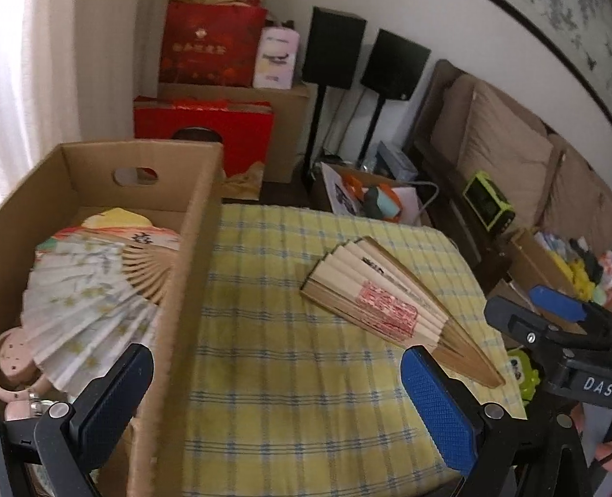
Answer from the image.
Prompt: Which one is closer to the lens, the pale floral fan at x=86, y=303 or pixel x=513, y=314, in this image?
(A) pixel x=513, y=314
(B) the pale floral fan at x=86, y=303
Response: (A) pixel x=513, y=314

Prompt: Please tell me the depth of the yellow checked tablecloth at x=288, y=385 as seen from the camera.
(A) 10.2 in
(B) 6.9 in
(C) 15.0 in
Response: (A) 10.2 in

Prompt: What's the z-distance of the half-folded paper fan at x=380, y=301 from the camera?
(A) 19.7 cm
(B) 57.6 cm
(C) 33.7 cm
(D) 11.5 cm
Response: (C) 33.7 cm

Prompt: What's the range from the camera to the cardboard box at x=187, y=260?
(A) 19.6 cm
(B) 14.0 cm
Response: (A) 19.6 cm

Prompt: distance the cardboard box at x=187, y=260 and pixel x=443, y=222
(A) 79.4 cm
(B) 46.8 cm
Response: (A) 79.4 cm

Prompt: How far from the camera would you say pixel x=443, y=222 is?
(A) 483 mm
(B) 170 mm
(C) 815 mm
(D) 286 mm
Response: (C) 815 mm

